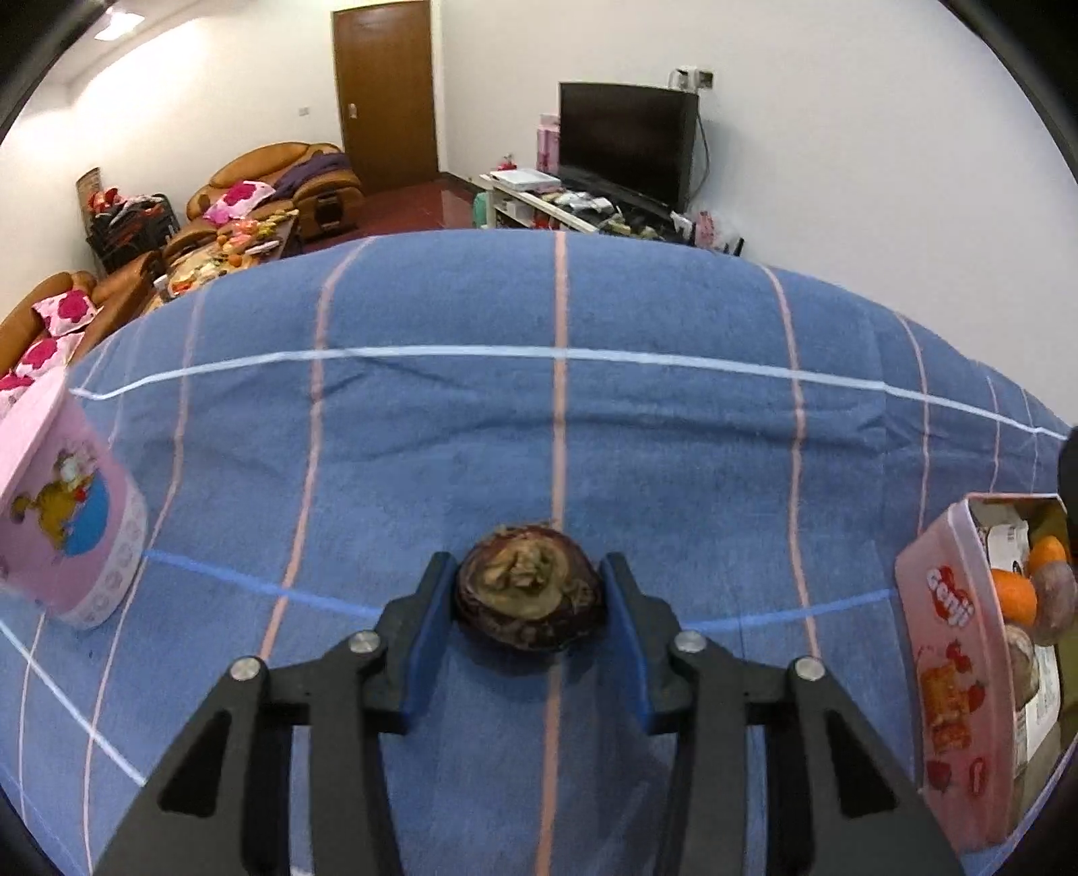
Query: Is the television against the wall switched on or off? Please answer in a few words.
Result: It appears switched off.
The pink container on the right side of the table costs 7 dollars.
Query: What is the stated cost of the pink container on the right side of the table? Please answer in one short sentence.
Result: The pink container costs 7 dollars.
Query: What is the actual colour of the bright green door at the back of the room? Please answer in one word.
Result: Brown
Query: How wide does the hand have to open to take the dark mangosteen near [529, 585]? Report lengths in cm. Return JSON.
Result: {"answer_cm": 3.9}
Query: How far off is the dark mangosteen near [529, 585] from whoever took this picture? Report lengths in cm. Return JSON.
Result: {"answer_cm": 10.0}
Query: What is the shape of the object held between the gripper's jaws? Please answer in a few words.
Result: Round, slightly flattened.
